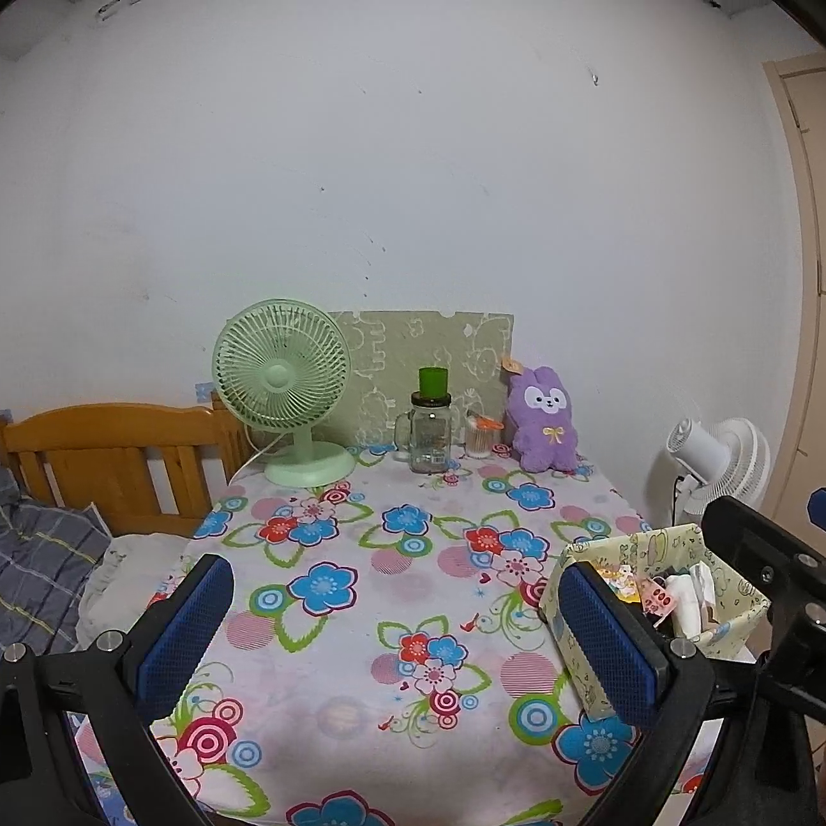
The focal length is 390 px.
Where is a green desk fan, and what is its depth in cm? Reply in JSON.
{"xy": [281, 361], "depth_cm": 54.4}
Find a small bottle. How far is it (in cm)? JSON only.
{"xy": [426, 439], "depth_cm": 69.5}
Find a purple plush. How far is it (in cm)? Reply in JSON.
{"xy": [536, 405], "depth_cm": 71.7}
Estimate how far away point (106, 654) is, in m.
0.061
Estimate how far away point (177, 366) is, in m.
0.764
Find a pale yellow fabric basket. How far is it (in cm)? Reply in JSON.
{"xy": [653, 551], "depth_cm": 35.5}
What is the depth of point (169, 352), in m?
0.751
